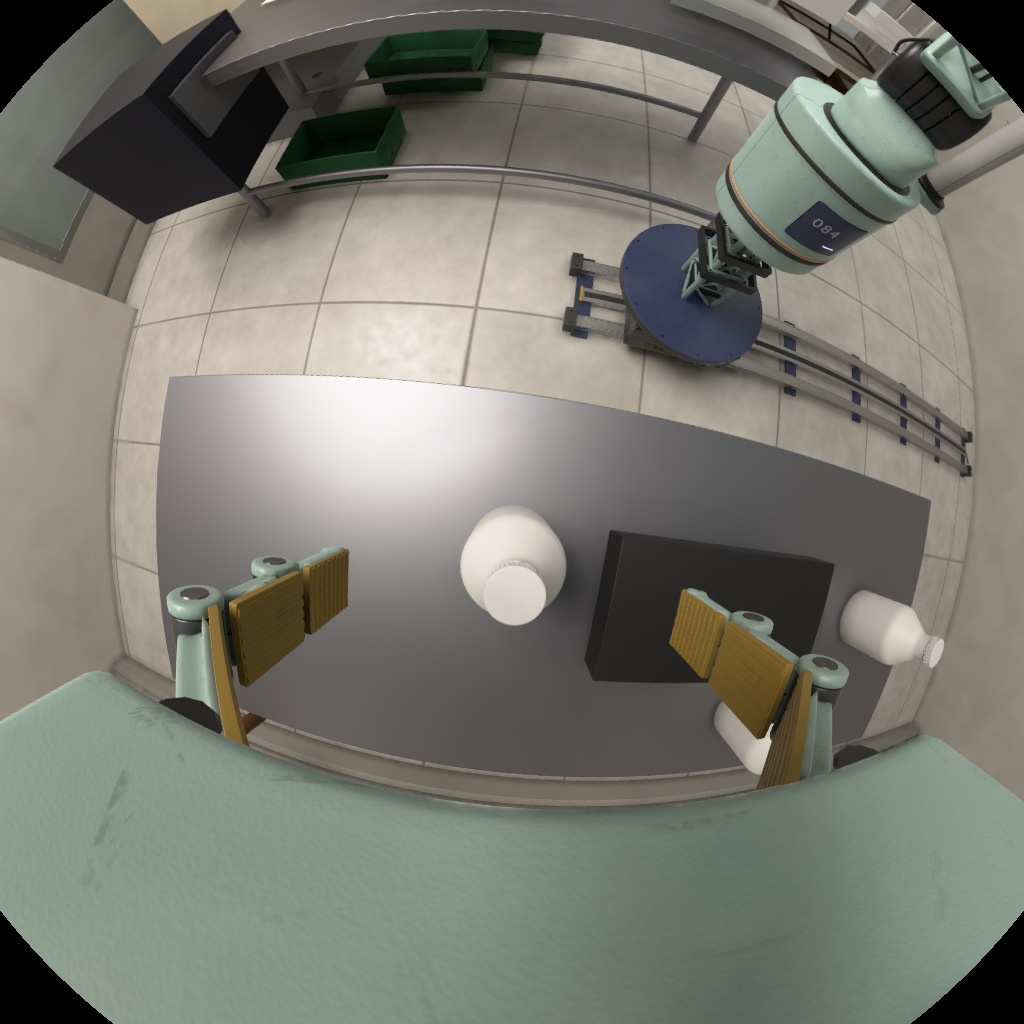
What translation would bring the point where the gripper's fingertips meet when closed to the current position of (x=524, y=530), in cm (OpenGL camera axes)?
(1.1, 2.8, -17.7)

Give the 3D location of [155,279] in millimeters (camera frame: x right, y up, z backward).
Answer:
(-1836, 1197, -1149)

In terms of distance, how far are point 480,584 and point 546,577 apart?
0.202 feet

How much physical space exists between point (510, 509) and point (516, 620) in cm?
17.1

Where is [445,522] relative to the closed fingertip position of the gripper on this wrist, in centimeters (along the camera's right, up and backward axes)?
(-9.0, 3.2, -32.3)

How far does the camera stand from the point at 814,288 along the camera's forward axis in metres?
1.194

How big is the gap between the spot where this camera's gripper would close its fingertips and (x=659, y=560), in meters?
0.283

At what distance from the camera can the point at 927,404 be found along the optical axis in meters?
1.203

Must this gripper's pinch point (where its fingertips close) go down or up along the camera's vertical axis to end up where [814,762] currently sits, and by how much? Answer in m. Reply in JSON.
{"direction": "down", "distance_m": 0.017}

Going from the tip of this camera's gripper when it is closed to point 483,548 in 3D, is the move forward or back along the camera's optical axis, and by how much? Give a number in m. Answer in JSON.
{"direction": "forward", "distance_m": 0.171}

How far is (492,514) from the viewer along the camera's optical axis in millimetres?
442

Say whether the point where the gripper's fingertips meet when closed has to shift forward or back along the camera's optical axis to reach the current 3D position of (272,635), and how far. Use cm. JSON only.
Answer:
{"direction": "back", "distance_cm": 7.4}

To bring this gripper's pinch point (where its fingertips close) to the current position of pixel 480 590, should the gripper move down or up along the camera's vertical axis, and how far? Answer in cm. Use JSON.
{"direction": "down", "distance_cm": 2.8}

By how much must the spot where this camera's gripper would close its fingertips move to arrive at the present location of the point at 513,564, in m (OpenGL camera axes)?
(0.000, 0.005, -0.109)

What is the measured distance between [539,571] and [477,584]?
0.062 m

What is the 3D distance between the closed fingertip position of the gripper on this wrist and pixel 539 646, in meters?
0.373

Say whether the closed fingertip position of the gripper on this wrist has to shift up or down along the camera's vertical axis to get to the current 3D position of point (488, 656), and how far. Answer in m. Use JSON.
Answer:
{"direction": "down", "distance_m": 0.162}

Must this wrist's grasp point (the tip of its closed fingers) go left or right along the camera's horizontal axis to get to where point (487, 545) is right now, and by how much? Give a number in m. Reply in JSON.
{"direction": "left", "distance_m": 0.024}

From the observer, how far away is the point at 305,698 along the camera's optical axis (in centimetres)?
54.4

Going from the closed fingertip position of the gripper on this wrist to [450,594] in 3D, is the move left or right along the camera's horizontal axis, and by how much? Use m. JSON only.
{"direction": "left", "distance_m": 0.086}
